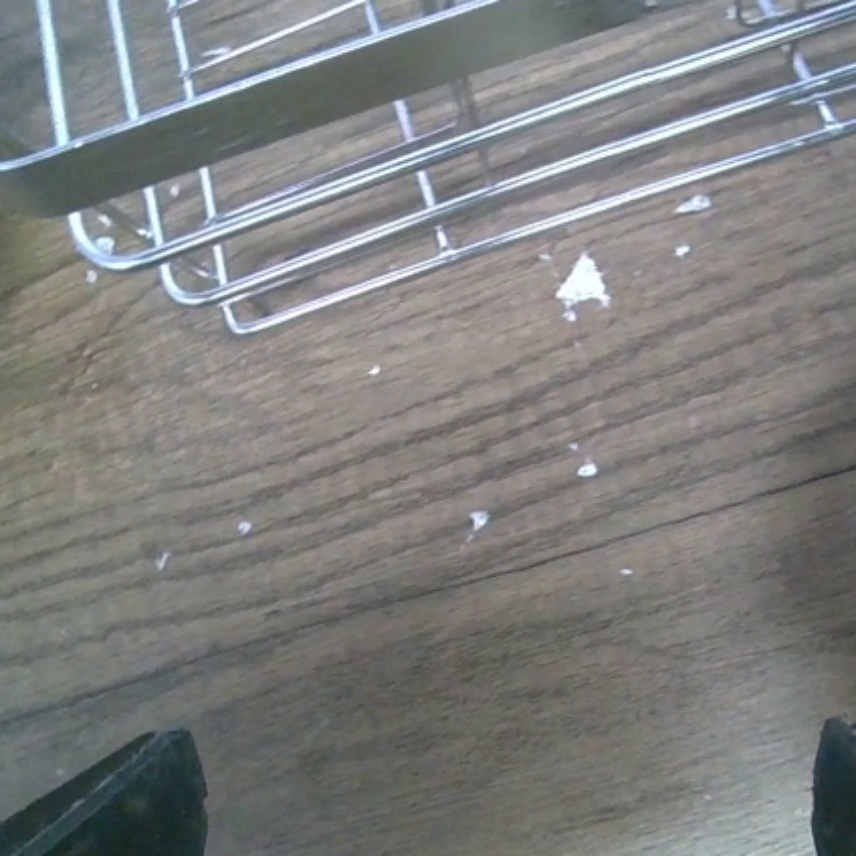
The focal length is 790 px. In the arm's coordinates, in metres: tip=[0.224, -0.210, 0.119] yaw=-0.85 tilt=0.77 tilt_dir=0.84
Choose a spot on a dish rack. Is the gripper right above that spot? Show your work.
Dish rack: pixel (295, 156)
Spot straight below the gripper: (562, 765)
Offset right in the picture ~ -0.082 m
Offset up in the picture ~ 0.195 m
Picture right, in the arm's axes = (cos(yaw), sin(yaw)) = (cos(-0.85), sin(-0.85)) = (0.660, -0.751)
Picture up, in the arm's axes = (-sin(yaw), cos(yaw)) = (0.751, 0.660)
Move = offset right * picture right + offset up * picture up = -0.082 * (0.660, -0.751) + 0.195 * (0.751, 0.660) = (0.092, 0.190) m
Goal = tip + move = (0.224, -0.210) + (0.092, 0.190) = (0.316, -0.020) m
Distance to move = sqrt(0.092**2 + 0.190**2) = 0.211 m
Lined up (within 0.02 m)? 0.211 >= 0.02, so no
